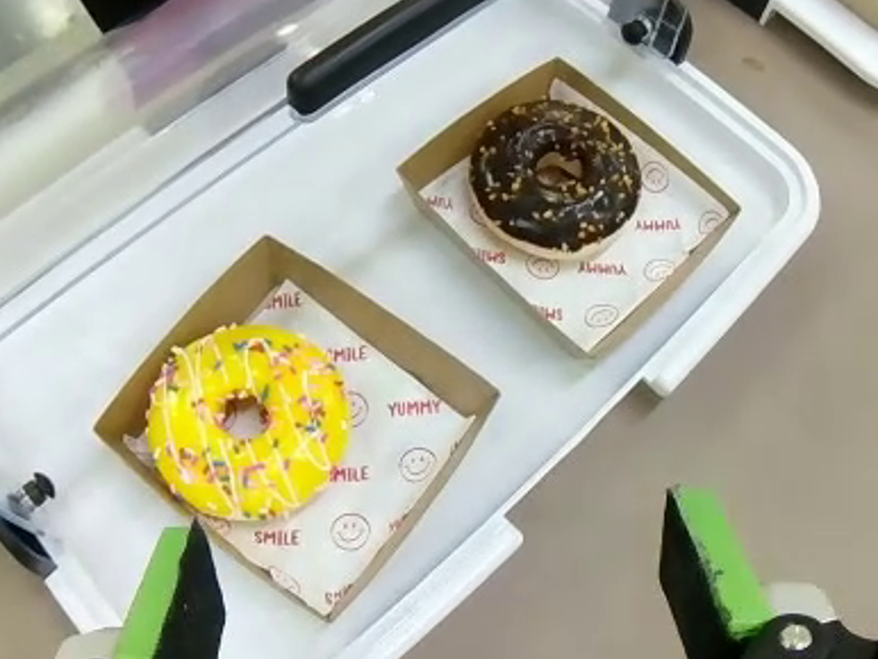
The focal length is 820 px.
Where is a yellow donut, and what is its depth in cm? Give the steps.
Location: (226, 476)
Opposite edges: (148, 422), (346, 422)
Size in the image = 346 - 148 = 198 px
True size ≈ 9.0 cm
Distance from the camera = focal length · true size / size in the image = 820 · 9.0 / 198 = 37.3 cm
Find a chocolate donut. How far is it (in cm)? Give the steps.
Location: (556, 169)
Opposite edges: (495, 118), (612, 236)
Size in the image = √((612 - 495)² + (236 - 118)²) = 166 px
True size ≈ 9.1 cm
Distance from the camera = focal length · true size / size in the image = 820 · 9.1 / 166 = 45.0 cm
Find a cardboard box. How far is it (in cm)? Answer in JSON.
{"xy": [453, 142], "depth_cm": 44.7}
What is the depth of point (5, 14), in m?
1.761
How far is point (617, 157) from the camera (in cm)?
42.8
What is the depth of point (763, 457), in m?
0.396
